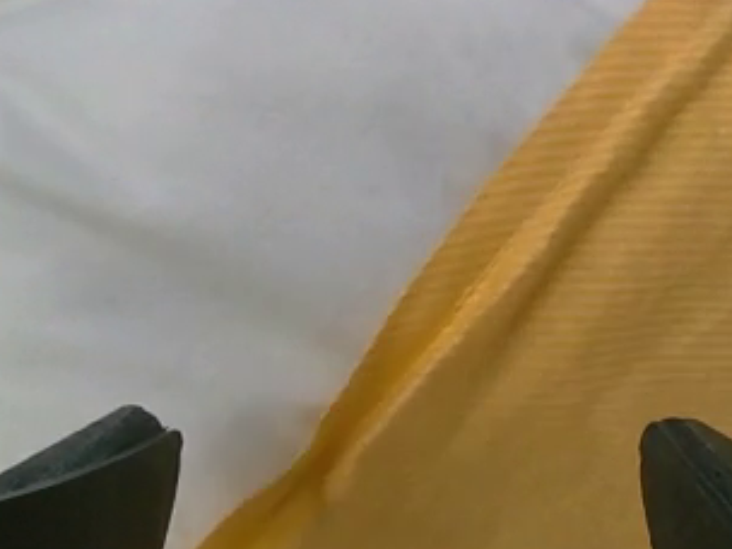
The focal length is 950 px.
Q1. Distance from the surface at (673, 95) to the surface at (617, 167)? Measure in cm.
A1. 1.9 cm or so.

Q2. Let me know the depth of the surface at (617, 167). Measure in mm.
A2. Roughly 181 mm.

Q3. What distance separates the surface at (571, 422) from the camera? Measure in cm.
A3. 19.0 cm from the camera.

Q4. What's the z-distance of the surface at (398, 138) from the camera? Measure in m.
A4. Depth: 0.189 m.

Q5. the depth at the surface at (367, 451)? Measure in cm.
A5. Roughly 18.2 cm.

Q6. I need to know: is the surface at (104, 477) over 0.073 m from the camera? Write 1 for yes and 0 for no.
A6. 1

